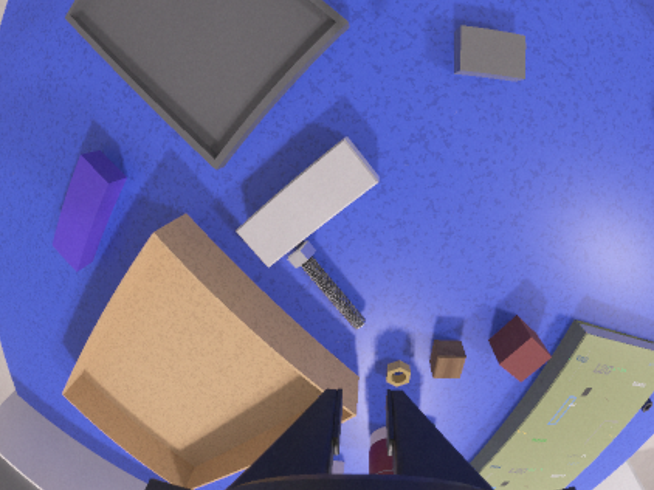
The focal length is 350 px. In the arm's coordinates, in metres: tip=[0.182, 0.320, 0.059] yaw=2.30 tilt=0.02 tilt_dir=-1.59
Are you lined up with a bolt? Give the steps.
Bolt: at (324, 282)
Spot straight below the gripper: (370, 251)
Gap right in the image: about -0.032 m
Gap up in the image: about -0.019 m
Image right, in the arm's axes = (cos(yaw), sin(yaw)) = (cos(2.30), sin(2.30)) = (-0.666, 0.746)
Image up, in the arm's axes = (-sin(yaw), cos(yaw)) = (-0.746, -0.666)
Move = gap right * image right + gap up * image up = -0.032 * (-0.666, 0.746) + (-0.019) * (-0.746, -0.666) = (0.035, -0.011) m
Target = tip + move = (0.182, 0.320) + (0.035, -0.011) = (0.217, 0.309) m
Length of the move = sqrt(0.035^2 + (-0.011)^2) = 0.037 m
Lined up (within 0.02 m)? 0.037 >= 0.02, so no
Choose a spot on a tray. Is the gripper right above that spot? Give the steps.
Tray: at (199, 363)
Spot straight below the gripper: (370, 251)
Gap right in the image: about -0.159 m
Gap up in the image: about -0.117 m
Image right, in the arm's axes = (cos(yaw), sin(yaw)) = (cos(2.30), sin(2.30)) = (-0.666, 0.746)
Image up, in the arm's axes = (-sin(yaw), cos(yaw)) = (-0.746, -0.666)
Move = gap right * image right + gap up * image up = -0.159 * (-0.666, 0.746) + (-0.117) * (-0.746, -0.666) = (0.193, -0.041) m
Target = tip + move = (0.182, 0.320) + (0.193, -0.041) = (0.375, 0.279) m
Length of the move = sqrt(0.193^2 + (-0.041)^2) = 0.197 m
Lined up (within 0.02 m)? 0.197 >= 0.02, so no
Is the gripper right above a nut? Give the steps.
Nut: at (402, 377)
Spot straight below the gripper: (370, 251)
Gap right in the image: about 0.030 m
Gap up in the image: about -0.114 m
Image right, in the arm's axes = (cos(yaw), sin(yaw)) = (cos(2.30), sin(2.30)) = (-0.666, 0.746)
Image up, in the arm's axes = (-sin(yaw), cos(yaw)) = (-0.746, -0.666)
Move = gap right * image right + gap up * image up = 0.030 * (-0.666, 0.746) + (-0.114) * (-0.746, -0.666) = (0.065, 0.098) m
Target = tip + move = (0.182, 0.320) + (0.065, 0.098) = (0.247, 0.418) m
Length of the move = sqrt(0.065^2 + 0.098^2) = 0.118 m
Lined up (within 0.02 m)? 0.118 >= 0.02, so no
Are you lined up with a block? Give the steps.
Block: at (309, 202)
Spot straight below the gripper: (370, 251)
Gap right in the image: about -0.038 m
Gap up in the image: about 0.042 m
Image right, in the arm's axes = (cos(yaw), sin(yaw)) = (cos(2.30), sin(2.30)) = (-0.666, 0.746)
Image up, in the arm's axes = (-sin(yaw), cos(yaw)) = (-0.746, -0.666)
Move = gap right * image right + gap up * image up = -0.038 * (-0.666, 0.746) + 0.042 * (-0.746, -0.666) = (-0.006, -0.056) m
Target = tip + move = (0.182, 0.320) + (-0.006, -0.056) = (0.176, 0.264) m
Length of the move = sqrt((-0.006)^2 + (-0.056)^2) = 0.056 m
Lined up (within 0.02 m)? 0.056 >= 0.02, so no
